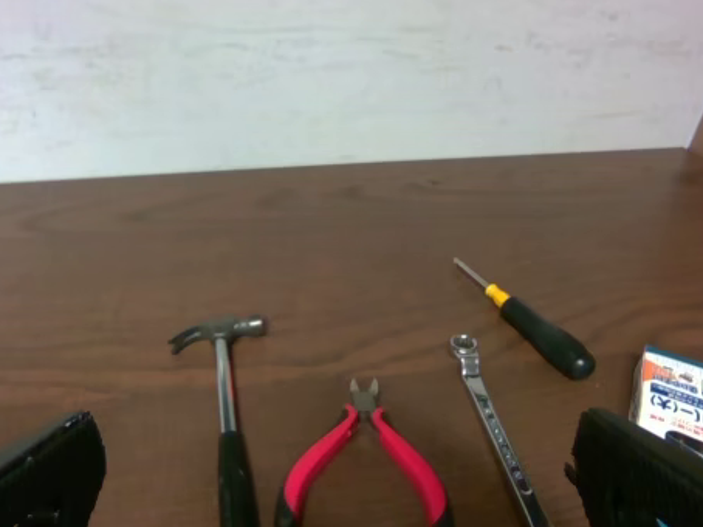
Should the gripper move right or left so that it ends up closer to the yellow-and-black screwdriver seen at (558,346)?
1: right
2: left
1
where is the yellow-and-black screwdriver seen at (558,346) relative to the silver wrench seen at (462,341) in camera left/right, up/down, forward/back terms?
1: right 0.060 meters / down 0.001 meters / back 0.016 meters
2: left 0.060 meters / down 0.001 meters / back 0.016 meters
1
